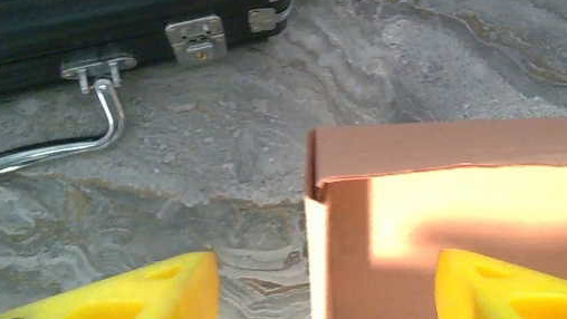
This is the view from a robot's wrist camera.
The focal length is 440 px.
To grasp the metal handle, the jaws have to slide left.
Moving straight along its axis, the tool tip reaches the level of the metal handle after 0.115 m.
